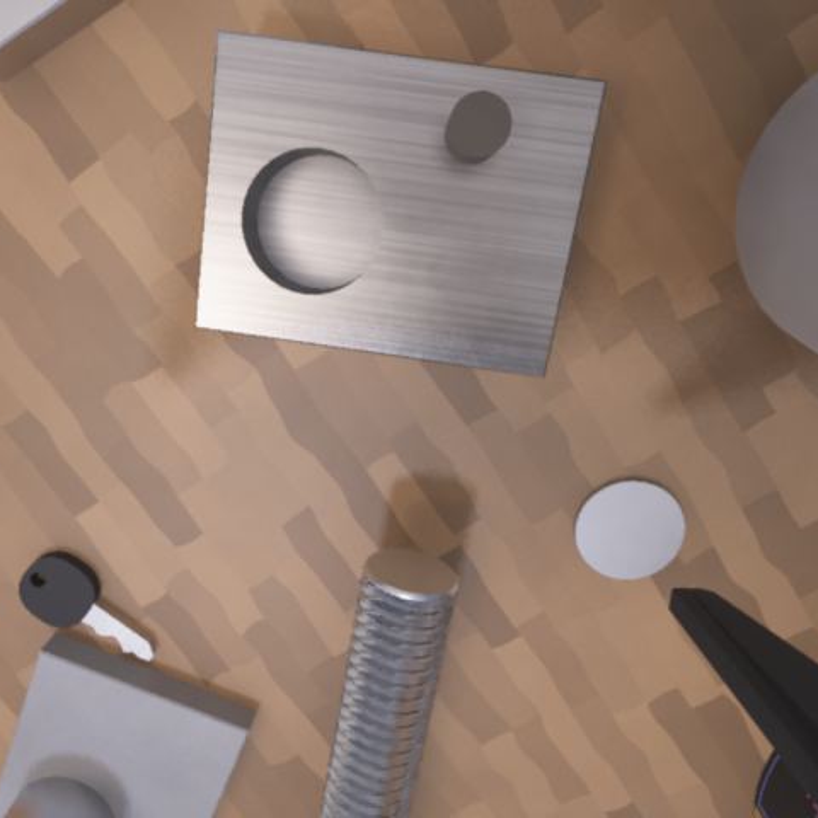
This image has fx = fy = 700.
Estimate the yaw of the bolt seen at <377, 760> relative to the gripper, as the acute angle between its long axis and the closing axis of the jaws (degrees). about 82°
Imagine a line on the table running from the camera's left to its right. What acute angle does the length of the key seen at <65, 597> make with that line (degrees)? about 39°
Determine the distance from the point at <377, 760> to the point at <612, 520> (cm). about 7 centimetres
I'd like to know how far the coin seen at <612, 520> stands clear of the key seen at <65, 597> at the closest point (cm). about 11 centimetres
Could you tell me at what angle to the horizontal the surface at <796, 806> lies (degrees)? about 89°
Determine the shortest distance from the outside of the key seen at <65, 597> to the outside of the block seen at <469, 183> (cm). about 7 centimetres
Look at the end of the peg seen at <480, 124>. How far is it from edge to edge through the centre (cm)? about 1 centimetre
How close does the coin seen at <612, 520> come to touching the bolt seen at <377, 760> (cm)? about 3 centimetres
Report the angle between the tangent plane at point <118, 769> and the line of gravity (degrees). about 90°
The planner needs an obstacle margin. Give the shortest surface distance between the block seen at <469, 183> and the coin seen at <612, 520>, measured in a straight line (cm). about 3 centimetres
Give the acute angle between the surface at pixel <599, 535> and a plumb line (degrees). about 90°
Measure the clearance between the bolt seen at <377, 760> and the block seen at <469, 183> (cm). about 4 centimetres
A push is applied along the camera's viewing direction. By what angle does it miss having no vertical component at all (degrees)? about 75°
